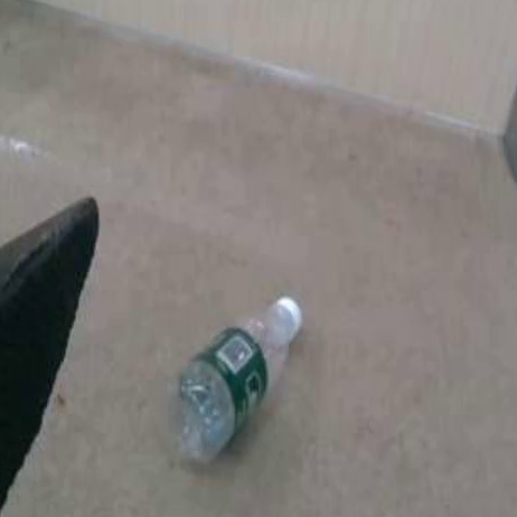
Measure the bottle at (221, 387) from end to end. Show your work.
Actual span ≈ 16.4 cm
Opposite edges: (180, 440), (292, 297)
Span in the image = sqrt((292 - 180)^2 + (440 - 297)^2) = 182 px
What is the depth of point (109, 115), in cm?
84.7
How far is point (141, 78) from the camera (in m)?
0.958
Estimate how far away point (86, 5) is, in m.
1.132
